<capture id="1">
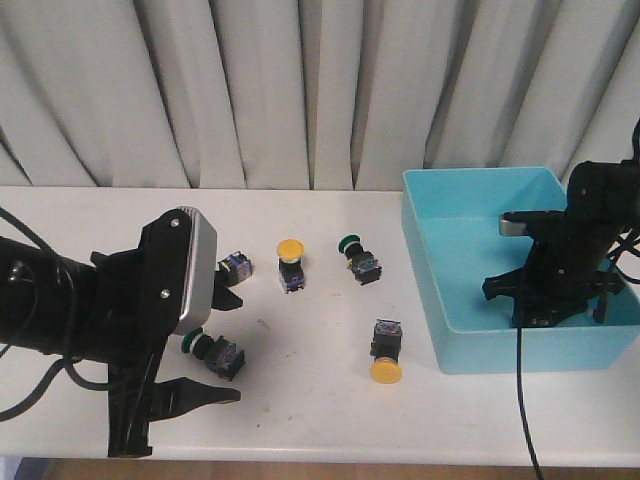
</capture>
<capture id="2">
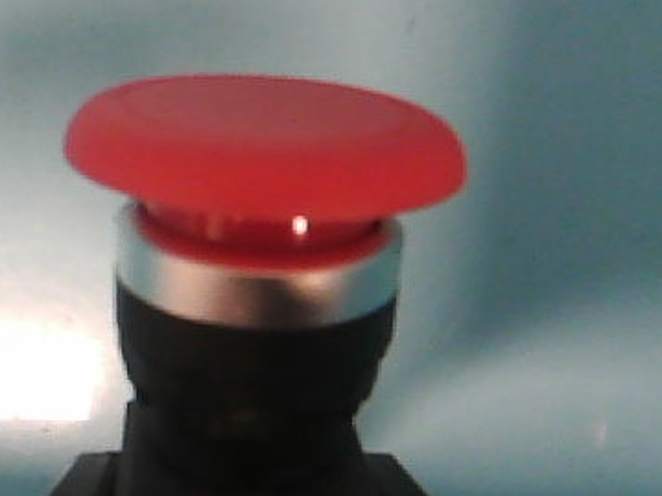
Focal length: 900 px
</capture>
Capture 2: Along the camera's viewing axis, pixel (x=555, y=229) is 6 in out.
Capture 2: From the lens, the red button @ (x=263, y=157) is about 3 in away.
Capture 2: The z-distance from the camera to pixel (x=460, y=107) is 6 in.
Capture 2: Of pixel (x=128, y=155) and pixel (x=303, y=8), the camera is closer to pixel (x=128, y=155).
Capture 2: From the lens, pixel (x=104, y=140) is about 4 in away.
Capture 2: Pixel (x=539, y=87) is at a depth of 6 in.
